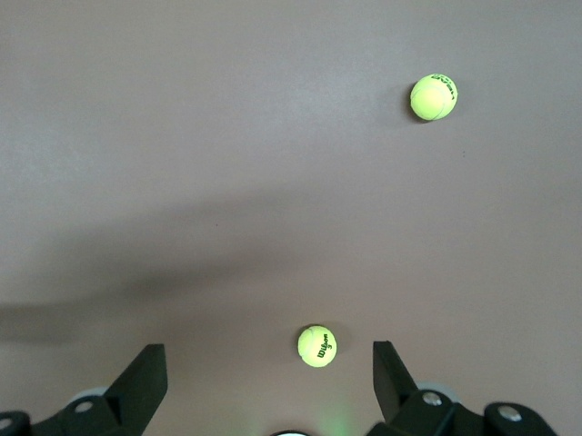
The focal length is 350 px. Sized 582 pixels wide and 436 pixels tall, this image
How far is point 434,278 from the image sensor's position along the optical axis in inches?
24.87

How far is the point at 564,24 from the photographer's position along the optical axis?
1.782 ft

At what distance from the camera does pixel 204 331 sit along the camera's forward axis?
64.3cm

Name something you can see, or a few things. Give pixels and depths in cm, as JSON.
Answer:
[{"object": "yellow-green tennis ball", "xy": [317, 347], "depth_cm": 59.4}]

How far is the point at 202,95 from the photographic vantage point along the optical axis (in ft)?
1.816

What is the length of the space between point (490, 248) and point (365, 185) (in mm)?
256

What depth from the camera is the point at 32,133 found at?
1.832 ft

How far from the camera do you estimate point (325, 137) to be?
0.573 m

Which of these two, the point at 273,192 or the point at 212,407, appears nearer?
the point at 273,192

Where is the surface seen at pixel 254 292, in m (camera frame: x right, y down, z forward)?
(-0.070, 0.131, 0.629)

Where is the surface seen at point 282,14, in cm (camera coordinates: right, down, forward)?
(-1.7, -31.1, 53.0)

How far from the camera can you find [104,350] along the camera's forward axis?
646 mm

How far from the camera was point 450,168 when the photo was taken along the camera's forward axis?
58.8cm

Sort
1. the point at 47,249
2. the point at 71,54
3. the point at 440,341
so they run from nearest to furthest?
1. the point at 71,54
2. the point at 47,249
3. the point at 440,341

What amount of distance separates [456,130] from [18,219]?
0.747 meters

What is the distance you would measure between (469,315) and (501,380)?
16.1 centimetres

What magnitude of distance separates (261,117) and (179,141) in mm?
138

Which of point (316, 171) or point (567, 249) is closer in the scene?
point (316, 171)
